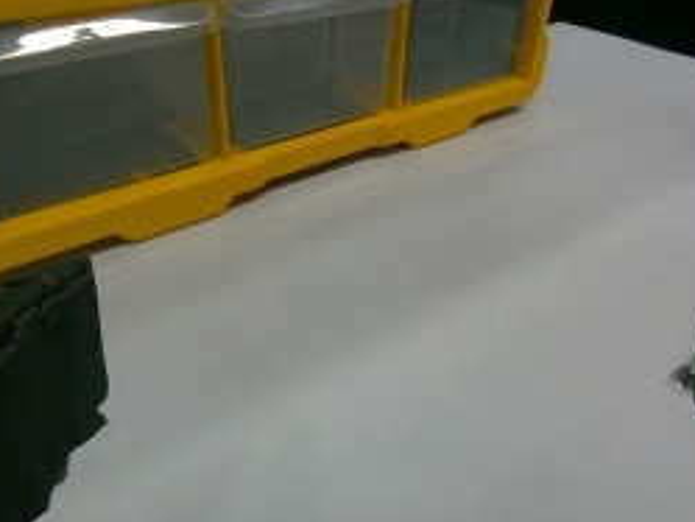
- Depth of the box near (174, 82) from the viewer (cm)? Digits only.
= 28.7
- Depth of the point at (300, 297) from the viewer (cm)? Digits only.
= 27.3
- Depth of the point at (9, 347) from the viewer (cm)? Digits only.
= 7.0
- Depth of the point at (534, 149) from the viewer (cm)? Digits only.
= 40.7
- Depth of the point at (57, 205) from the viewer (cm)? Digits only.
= 28.0
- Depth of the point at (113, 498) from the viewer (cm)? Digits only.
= 18.9
